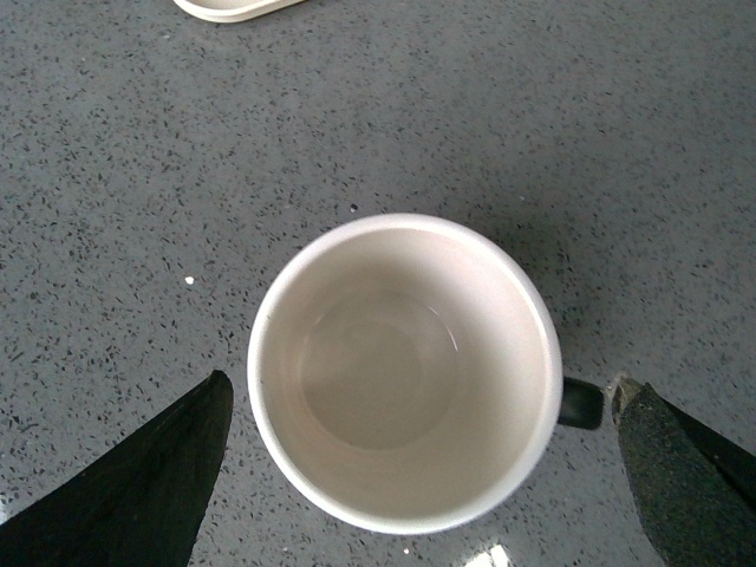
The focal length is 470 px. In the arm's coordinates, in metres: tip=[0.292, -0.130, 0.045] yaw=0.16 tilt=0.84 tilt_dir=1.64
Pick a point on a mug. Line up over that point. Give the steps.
Mug: at (410, 392)
Where the gripper would land: (365, 416)
Gap right in the image ≈ 0.020 m
Gap up in the image ≈ 0.011 m
Image right, in the arm's axes = (cos(yaw), sin(yaw)) = (cos(0.16), sin(0.16)) = (0.987, 0.159)
Image up, in the arm's axes = (-sin(yaw), cos(yaw)) = (-0.159, 0.987)
Move = gap right × image right + gap up × image up = 0.020 × (0.987, 0.159) + 0.011 × (-0.159, 0.987) = (0.018, 0.014) m
New position = tip + move = (0.292, -0.130) + (0.018, 0.014) = (0.310, -0.116) m
Length of the move = √(0.018² + 0.014²) = 0.023 m
Lined up already (within 0.02 m)? 0.023 ≥ 0.02, so no
